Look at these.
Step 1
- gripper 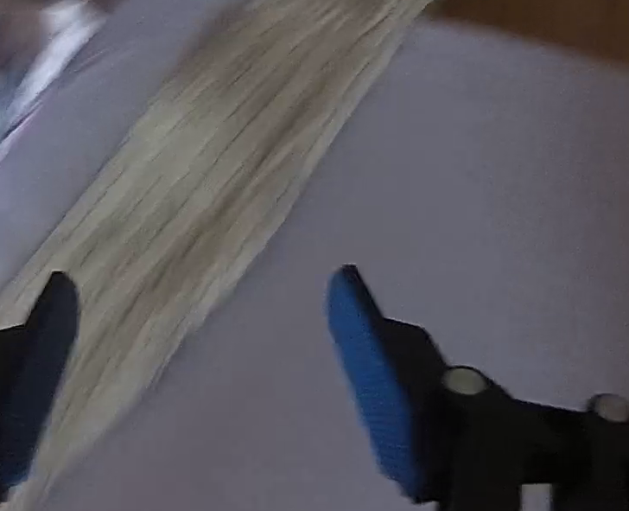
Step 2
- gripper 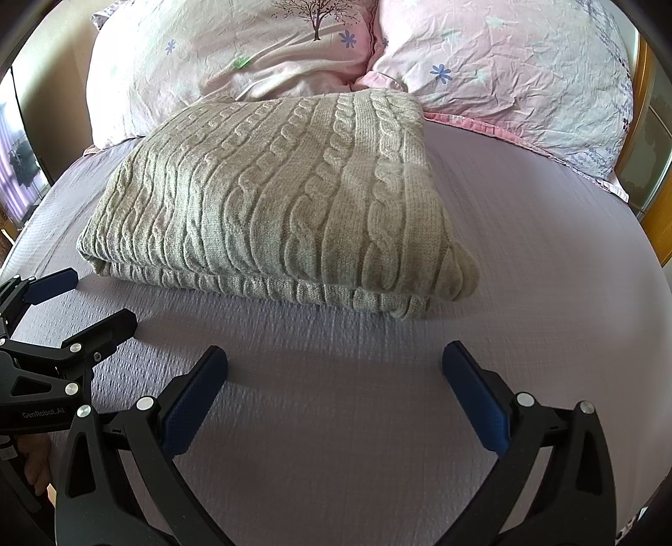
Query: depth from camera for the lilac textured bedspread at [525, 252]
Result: The depth is 6.0 in.
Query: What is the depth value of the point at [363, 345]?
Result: 4.7 in, roughly.
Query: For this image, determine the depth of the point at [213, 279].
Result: The point at [213, 279] sits about 4.8 in away.
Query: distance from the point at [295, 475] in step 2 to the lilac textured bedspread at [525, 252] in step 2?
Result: Roughly 7.8 in in a straight line.
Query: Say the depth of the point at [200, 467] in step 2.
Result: The point at [200, 467] in step 2 sits about 3.2 in away.
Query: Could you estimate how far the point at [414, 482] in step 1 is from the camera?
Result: Close to 3.1 in.
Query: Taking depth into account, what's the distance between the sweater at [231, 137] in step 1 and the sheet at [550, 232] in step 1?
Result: About 5.3 in.
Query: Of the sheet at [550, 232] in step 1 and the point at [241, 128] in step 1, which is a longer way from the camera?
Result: That would be the point at [241, 128] in step 1.
